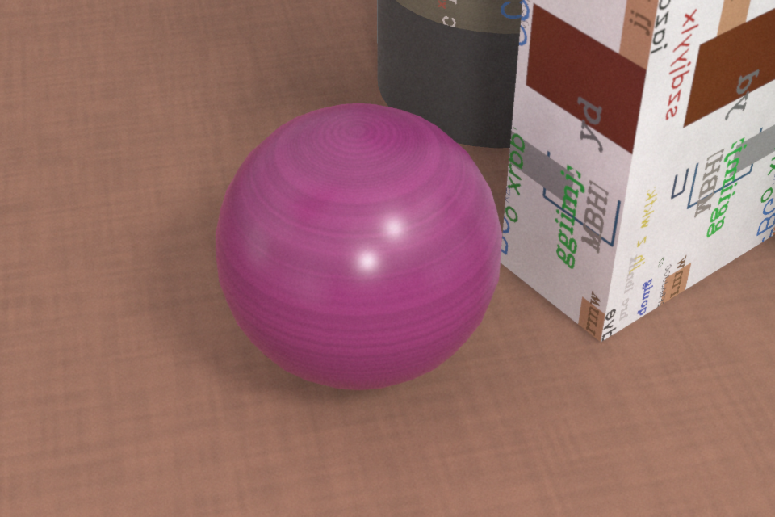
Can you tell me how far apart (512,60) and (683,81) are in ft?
0.297

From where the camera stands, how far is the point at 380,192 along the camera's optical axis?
25.8cm

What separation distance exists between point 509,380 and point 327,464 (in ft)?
0.167

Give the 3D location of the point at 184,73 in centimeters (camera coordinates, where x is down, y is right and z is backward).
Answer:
(-6.1, -6.6, -40.3)

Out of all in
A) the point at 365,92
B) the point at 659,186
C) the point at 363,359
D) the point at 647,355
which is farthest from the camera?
the point at 365,92

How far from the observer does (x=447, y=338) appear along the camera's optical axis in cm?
27.1

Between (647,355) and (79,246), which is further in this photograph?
(79,246)

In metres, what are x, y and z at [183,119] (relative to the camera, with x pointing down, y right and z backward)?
(-0.043, -0.063, -0.384)

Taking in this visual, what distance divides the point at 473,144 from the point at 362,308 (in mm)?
128

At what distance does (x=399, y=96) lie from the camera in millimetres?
380

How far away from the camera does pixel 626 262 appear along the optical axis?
297 millimetres

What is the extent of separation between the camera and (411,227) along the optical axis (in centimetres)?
25.8

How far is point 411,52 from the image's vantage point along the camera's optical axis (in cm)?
36.5

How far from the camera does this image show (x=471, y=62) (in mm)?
355

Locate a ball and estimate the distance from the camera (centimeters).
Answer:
(358, 246), 25.5 centimeters

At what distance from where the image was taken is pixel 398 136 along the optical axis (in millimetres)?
267

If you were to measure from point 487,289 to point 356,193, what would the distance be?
0.040 meters

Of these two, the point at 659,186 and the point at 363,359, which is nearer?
the point at 363,359
